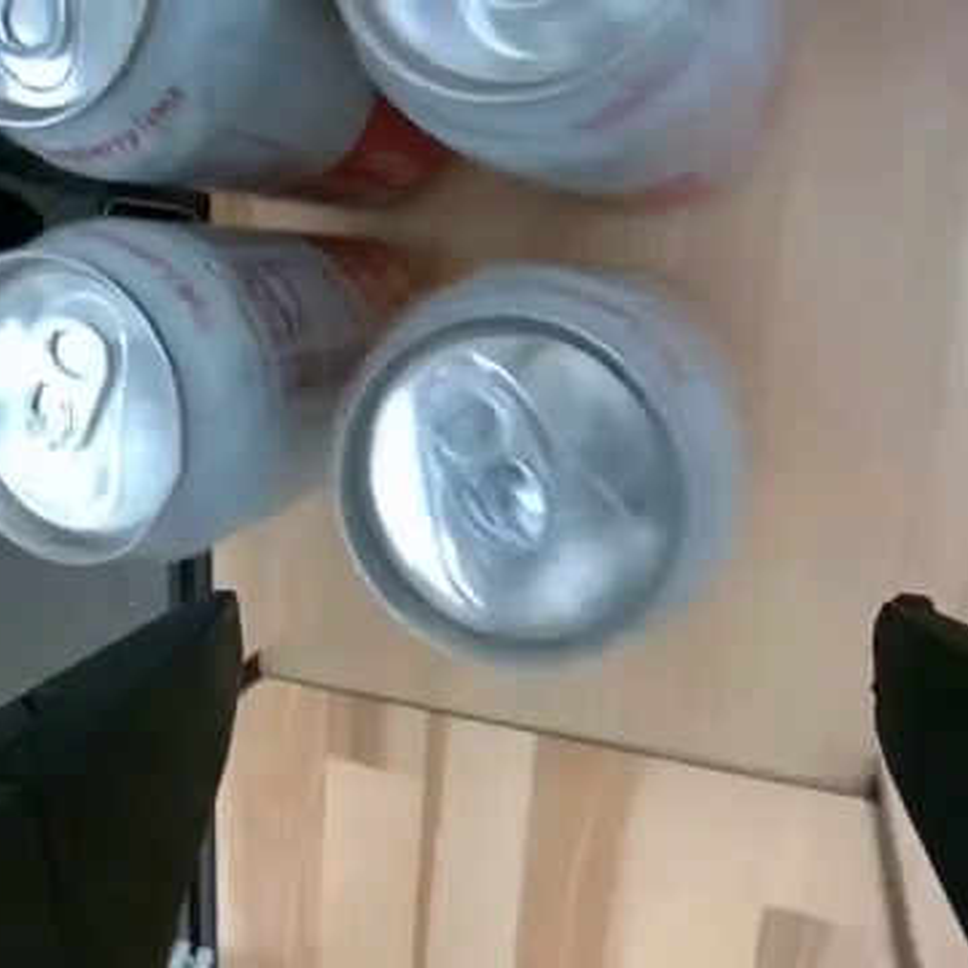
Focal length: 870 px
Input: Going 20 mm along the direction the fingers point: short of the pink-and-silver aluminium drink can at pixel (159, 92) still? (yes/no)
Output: yes
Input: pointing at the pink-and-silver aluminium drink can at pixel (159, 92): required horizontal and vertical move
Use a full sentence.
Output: The alignment correction needed for the pink-and-silver aluminium drink can at pixel (159, 92) in the end effector's frame is 62 mm to the left and 67 mm up.
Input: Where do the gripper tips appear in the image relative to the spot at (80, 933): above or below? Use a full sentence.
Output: In the image, the gripper tips are above the spot at (80, 933).
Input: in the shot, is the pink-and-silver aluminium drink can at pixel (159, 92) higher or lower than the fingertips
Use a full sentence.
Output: In the shot, the pink-and-silver aluminium drink can at pixel (159, 92) appears higher than the fingertips.
